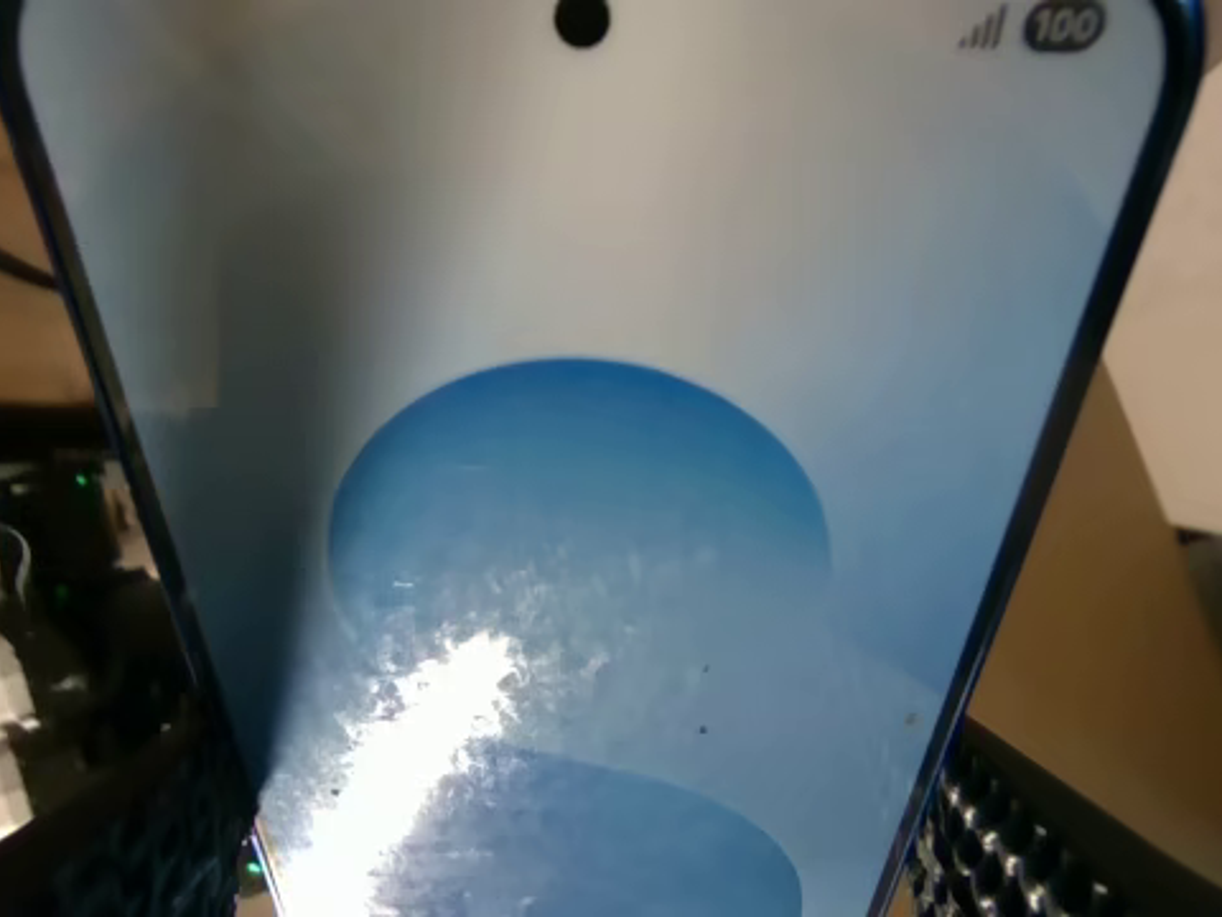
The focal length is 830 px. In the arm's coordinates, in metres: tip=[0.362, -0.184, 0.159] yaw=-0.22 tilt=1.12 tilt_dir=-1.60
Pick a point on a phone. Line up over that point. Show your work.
Phone: at (591, 296)
Where the gripper would land: (576, 752)
Offset right in the picture ≈ 0.016 m
Offset up in the picture ≈ 0.032 m
Picture right, in the arm's axes = (cos(yaw), sin(yaw)) = (cos(-0.22), sin(-0.22)) = (0.976, -0.218)
Picture up, in the arm's axes = (-sin(yaw), cos(yaw)) = (0.218, 0.976)
Move = offset right × picture right + offset up × picture up = 0.016 × (0.976, -0.218) + 0.032 × (0.218, 0.976) = (0.023, 0.028) m
Target = tip + move = (0.362, -0.184) + (0.023, 0.028) = (0.385, -0.156) m
Distance to move = √(0.023² + 0.028²) = 0.036 m
Lined up before moving (within 0.02 m)? 0.036 ≥ 0.02, so no
